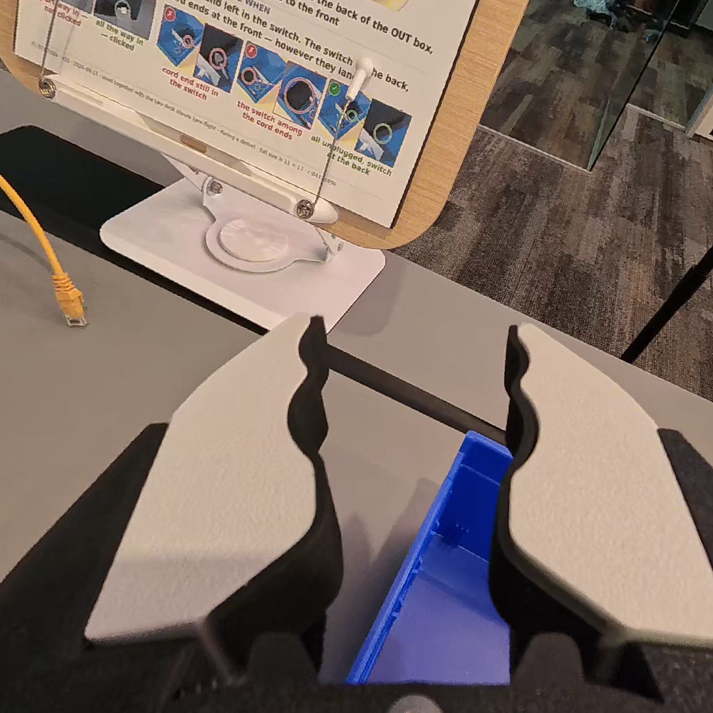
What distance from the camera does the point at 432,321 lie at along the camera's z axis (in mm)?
501

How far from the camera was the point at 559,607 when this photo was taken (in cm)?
6.2

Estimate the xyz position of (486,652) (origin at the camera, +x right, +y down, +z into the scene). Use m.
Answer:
(0.082, 0.181, 0.308)

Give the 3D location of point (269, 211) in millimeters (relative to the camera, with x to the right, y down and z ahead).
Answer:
(-83, -147, 556)

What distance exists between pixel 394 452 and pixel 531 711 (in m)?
0.35

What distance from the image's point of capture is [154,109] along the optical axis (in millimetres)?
365

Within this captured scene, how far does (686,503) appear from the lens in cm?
7.1

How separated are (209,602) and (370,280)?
46.7cm

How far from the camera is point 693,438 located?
1.501ft

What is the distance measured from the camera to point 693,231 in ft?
7.61

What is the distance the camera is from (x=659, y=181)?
262.8 centimetres

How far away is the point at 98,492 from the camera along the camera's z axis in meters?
0.08

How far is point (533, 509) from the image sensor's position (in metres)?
0.07

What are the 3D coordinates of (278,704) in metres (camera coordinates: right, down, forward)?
(-0.007, 0.033, 0.051)
